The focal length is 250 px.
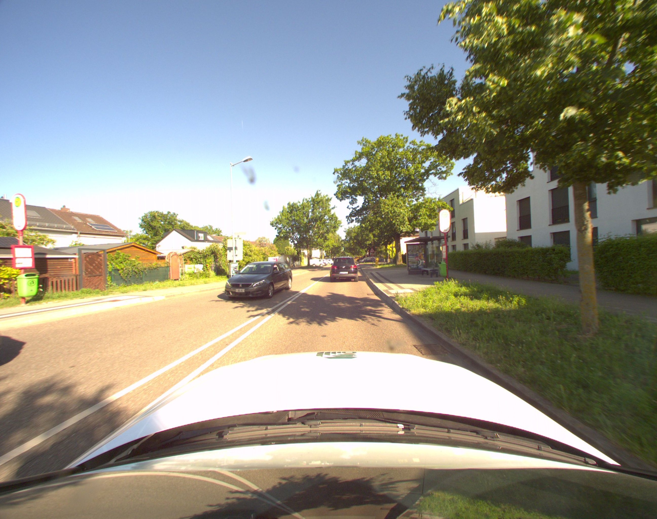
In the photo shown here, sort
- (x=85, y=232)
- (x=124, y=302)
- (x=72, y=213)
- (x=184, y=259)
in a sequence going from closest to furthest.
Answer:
(x=124, y=302) < (x=184, y=259) < (x=85, y=232) < (x=72, y=213)

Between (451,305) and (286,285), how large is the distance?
7650 mm

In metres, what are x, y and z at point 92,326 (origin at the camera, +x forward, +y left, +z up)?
(5.79, 5.66, -1.59)

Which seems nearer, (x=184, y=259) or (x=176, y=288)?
(x=176, y=288)

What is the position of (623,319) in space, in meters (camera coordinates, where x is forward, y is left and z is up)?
(4.15, -4.90, -1.03)

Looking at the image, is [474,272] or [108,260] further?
[474,272]

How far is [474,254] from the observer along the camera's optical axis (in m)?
15.9

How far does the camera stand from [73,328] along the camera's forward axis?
566 centimetres

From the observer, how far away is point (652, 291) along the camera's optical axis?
648cm

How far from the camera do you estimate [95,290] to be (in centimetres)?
1047

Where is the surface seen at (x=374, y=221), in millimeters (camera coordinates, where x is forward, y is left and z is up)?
(30723, -5186, 4509)

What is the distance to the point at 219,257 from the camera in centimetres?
2221

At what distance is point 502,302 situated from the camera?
6.58 metres

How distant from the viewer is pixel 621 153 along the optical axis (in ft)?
10.1

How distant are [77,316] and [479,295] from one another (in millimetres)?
11863

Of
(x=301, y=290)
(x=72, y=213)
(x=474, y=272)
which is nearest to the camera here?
(x=301, y=290)

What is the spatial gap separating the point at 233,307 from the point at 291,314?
232 centimetres

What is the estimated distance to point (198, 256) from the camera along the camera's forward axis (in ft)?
64.3

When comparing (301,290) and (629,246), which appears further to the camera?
(301,290)

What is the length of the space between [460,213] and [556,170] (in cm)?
2830

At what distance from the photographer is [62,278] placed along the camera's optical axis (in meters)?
10.5

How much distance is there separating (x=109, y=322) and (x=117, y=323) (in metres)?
0.56

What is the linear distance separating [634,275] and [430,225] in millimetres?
17975
